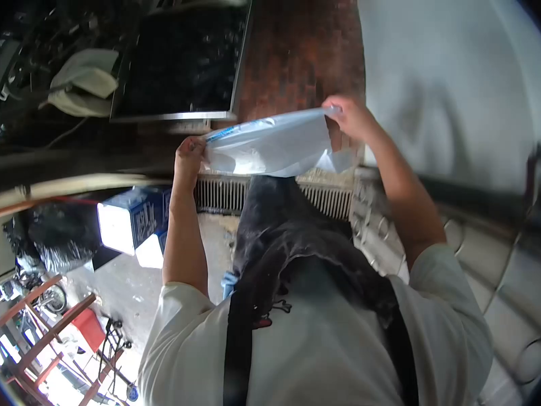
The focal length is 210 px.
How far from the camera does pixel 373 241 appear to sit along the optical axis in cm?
91.8

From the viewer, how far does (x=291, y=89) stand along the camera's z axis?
3.721 ft

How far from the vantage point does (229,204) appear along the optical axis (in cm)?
145.3

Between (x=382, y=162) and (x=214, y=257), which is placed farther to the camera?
(x=214, y=257)

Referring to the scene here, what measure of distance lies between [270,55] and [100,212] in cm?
134.7

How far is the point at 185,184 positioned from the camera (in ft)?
1.407

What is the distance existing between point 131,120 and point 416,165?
116.1 centimetres

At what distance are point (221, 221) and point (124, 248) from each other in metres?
0.741

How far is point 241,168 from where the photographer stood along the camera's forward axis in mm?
583

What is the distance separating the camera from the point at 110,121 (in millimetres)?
704

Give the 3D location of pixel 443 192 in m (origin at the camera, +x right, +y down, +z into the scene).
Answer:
(0.465, -0.030, 0.416)

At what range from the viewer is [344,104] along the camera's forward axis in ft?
1.189

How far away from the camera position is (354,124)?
358mm

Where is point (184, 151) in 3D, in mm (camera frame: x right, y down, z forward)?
(-198, -120, 442)

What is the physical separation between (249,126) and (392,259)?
74.6cm

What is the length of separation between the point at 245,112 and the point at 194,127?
1.553 ft

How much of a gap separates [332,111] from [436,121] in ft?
1.493

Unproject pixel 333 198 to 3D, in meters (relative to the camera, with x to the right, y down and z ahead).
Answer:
(0.462, -0.031, 1.479)

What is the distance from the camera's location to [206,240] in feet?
5.008
